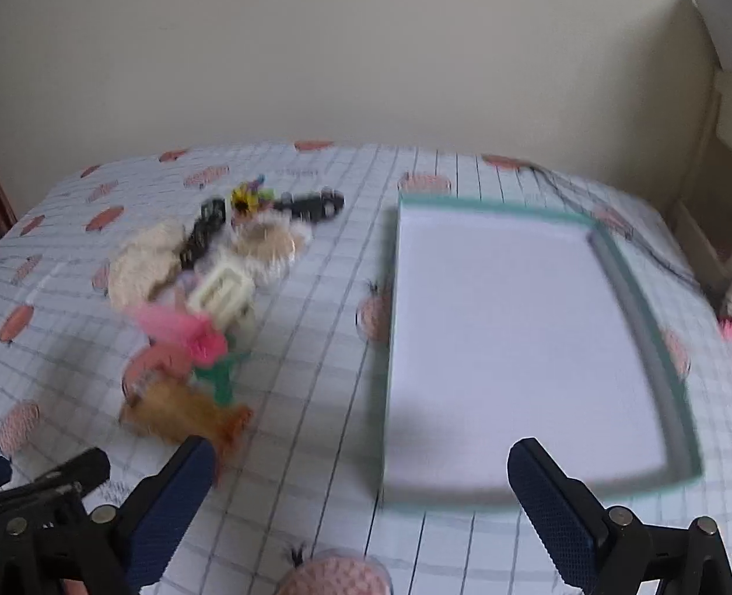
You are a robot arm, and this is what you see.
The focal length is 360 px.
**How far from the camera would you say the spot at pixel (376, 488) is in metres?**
About 0.185 m.

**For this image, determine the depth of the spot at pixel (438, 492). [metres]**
About 0.182 m.

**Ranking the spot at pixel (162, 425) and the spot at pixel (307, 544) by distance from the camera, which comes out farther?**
The spot at pixel (162, 425).

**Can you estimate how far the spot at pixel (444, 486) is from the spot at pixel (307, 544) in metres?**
About 0.086 m.

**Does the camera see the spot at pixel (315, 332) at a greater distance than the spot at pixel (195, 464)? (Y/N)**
Y.

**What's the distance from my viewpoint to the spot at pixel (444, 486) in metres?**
About 0.184 m.

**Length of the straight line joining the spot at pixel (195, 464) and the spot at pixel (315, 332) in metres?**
About 0.183 m.

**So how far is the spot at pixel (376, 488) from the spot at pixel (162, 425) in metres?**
About 0.140 m.

